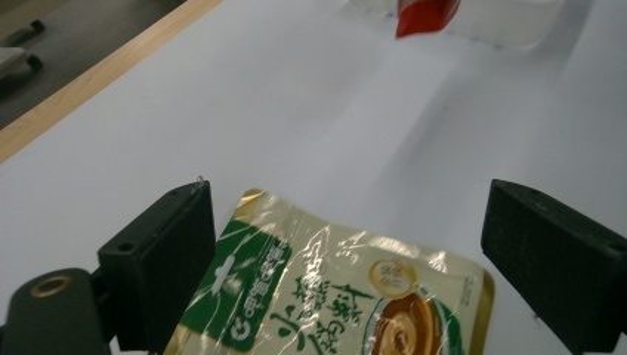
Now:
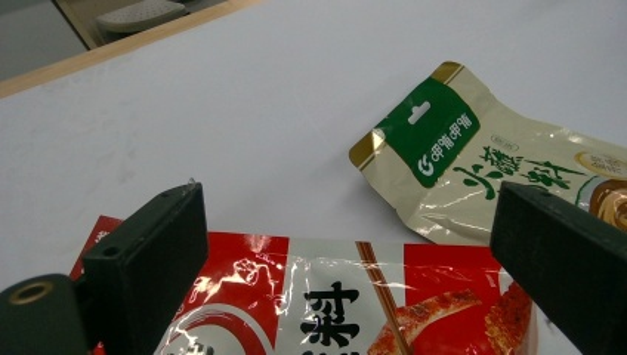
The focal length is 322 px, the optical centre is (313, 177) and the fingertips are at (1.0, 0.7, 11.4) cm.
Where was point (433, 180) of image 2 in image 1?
[250, 341]
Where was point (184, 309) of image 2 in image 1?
out of view
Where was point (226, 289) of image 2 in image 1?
out of view
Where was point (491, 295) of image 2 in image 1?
out of view
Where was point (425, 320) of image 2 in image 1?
out of view
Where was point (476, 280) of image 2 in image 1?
out of view
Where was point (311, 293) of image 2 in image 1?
out of view
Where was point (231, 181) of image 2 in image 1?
out of view
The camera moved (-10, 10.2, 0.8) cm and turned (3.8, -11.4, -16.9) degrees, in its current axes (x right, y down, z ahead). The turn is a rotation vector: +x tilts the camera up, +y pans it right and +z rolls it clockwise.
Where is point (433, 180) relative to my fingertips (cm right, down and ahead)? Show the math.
Same point in image 1: (250, 341)
Lens distortion: small
Corrected for the turn = (250, 341) rotated by (-3.8, 11.4, 16.9) degrees = (265, 346)
Parallax in x = 265 - 433 = -168 px
Pixels from centre = 265 - 313 = -48 px
Depth = (focal length · move right - pixels from centre · move ahead) / parallax = (322 · (-10) - (-48) · 0.8) / (-168) = (-3220 - (-38.4)) / (-168) = -3181.6 / (-168) = 18.9 cm
Right of the camera = (x - centre x) · depth / focal length = (433 - 313) · 18.9 / 322 = 7.0 cm
Down from the camera = (y - centre y) · depth / focal length = (180 - 177) · 18.9 / 322 = 0.2 cm
From the fingertips = (right, down, depth) - fingertips = (7.0, 0.2, 18.9) - (1.0, 0.7, 11.4) = (6.0, -0.5, 7.5) cm
Is that point where the fingertips would close? no
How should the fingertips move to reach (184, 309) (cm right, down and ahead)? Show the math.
Same point in image 1: out of view, so can't triangulate
Estimated depth ≈ 15.0 cm
Right of the camera = (x - centre x) · depth / focal length = (184 - 313) · 15.0 / 322 = -6.0 cm
Down from the camera = (y - centre y) · depth / focal length = (309 - 177) · 15.0 / 322 = 6.1 cm
From the fingertips = (right, down, depth) - fingertips = (-6.0, 6.1, 15.0) - (1.0, 0.7, 11.4) = (-7.0, 5.4, 3.6) cm
Is that point where the fingertips would close? no
